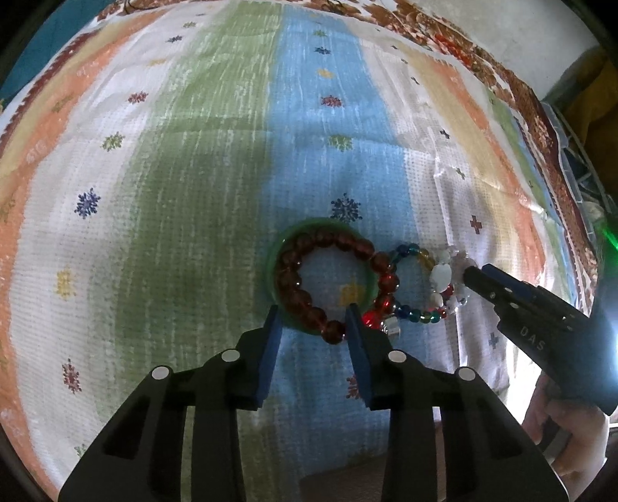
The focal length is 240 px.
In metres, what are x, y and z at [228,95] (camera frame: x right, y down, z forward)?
(-0.073, -0.137, 0.162)

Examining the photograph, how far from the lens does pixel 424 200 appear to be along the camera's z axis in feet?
0.601

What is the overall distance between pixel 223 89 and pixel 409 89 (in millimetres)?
234

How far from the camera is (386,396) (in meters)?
0.063

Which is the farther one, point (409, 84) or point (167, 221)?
point (409, 84)

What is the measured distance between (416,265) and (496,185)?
0.207 metres

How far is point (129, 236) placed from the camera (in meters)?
0.113

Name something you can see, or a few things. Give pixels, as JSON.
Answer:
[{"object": "brown floral cloth", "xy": [533, 116]}, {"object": "multicoloured bead bracelet", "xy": [410, 313]}, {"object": "green bangle", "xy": [286, 247]}, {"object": "brown-red bead bracelet", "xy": [309, 282]}, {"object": "pale pink-white flower bracelet", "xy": [444, 276]}]

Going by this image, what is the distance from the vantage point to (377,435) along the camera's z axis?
12.2 centimetres

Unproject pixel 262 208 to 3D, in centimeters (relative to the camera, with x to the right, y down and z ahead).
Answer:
(-3.2, -3.0, 14.6)

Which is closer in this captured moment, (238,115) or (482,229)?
(238,115)

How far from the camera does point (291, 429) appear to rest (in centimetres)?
11.0

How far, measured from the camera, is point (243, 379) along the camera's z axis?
0.227 feet

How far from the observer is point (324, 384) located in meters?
0.125

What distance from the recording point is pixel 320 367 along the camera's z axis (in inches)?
5.03

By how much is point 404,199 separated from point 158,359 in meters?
0.202

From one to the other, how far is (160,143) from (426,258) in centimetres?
21.8

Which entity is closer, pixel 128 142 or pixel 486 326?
pixel 128 142
